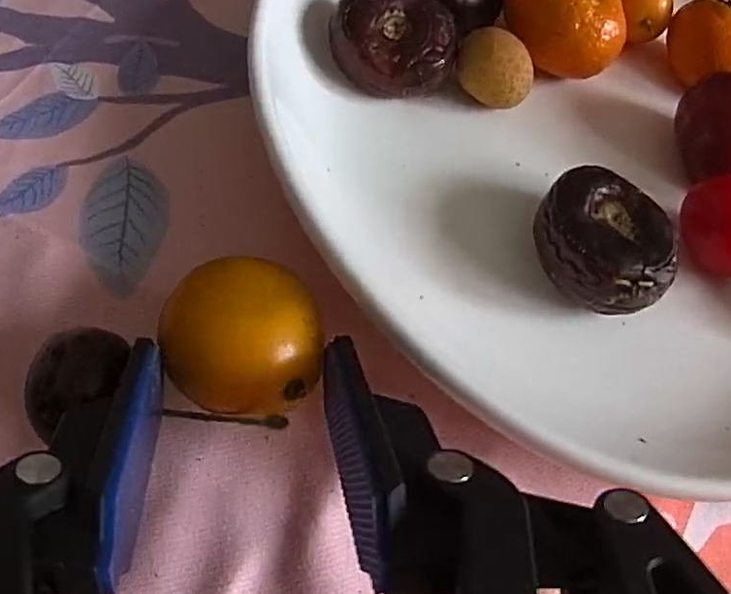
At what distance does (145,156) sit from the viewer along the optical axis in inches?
6.55

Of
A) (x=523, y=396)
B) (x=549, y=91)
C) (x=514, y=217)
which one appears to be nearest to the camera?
(x=523, y=396)

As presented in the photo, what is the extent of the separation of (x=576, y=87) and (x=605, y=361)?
0.101m

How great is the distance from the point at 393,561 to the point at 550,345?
0.087m

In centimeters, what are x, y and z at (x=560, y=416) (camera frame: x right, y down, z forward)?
(4.6, 2.8, 13.2)

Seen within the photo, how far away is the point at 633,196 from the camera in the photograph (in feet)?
0.485

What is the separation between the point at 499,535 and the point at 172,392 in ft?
0.297

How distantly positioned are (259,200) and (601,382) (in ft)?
0.348

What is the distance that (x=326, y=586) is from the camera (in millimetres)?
122

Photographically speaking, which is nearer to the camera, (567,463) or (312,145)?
(567,463)

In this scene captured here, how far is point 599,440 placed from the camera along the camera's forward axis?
12.7 cm

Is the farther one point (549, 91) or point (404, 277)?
point (549, 91)

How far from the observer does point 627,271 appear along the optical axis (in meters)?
0.135

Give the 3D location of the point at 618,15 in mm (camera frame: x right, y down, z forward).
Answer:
(90, -89, 173)

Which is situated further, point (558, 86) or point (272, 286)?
point (558, 86)

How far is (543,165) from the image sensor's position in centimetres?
17.7

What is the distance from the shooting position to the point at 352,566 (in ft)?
0.410

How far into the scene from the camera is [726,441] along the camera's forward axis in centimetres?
13.2

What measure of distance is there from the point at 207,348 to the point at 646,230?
11.0 cm

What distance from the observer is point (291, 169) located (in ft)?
0.414

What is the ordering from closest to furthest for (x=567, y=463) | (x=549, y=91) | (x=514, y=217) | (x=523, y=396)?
(x=567, y=463)
(x=523, y=396)
(x=514, y=217)
(x=549, y=91)

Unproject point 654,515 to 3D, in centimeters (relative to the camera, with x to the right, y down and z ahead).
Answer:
(4.4, 3.3, 7.7)

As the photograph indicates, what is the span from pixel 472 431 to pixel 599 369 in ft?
0.123
